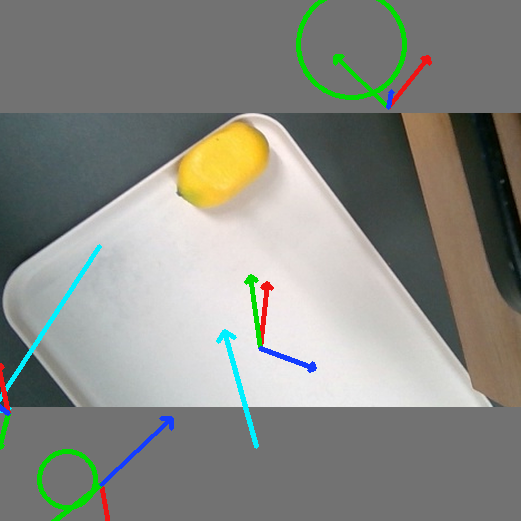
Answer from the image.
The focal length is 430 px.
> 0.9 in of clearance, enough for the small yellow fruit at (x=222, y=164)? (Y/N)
N.
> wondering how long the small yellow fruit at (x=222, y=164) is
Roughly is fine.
Approx. 3 in.
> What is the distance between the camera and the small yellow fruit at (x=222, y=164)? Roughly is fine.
Approx. 13 in.
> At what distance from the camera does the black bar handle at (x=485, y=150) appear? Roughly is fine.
Approx. 5 in.
